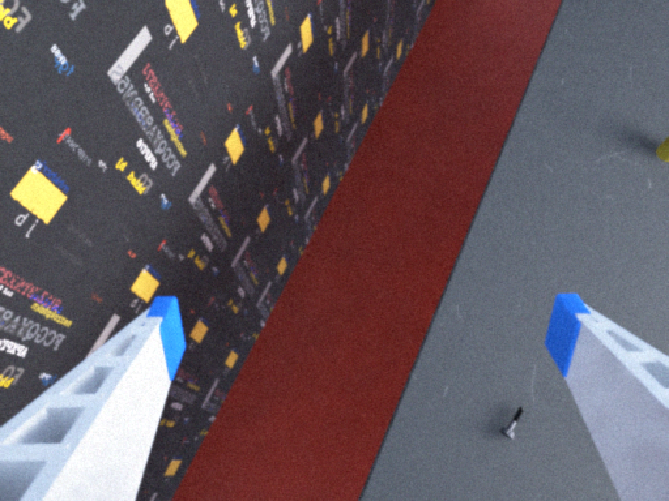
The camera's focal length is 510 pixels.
- planar end effector move to the bolt at (511,424): 118 mm right, 194 mm down
- the bolt at (511,424) ahead of fingertips along the approach axis: 138 mm
- point (520,185) fingertip range: 345 mm
- approach-axis distance from the gripper tips to point (8,232): 221 mm
- required lateral move for point (612,138): Right
- point (8,232) lateral displacement from the gripper axis: 248 mm left
- forward end effector travel left to point (612,138): 331 mm
